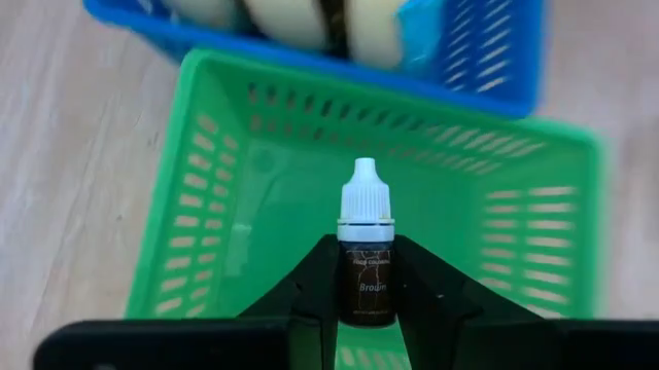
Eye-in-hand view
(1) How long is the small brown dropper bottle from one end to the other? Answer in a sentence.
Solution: It's 50 mm long.
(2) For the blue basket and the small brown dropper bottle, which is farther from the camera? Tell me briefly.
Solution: Probably the blue basket.
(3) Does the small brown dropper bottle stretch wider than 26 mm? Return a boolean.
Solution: false
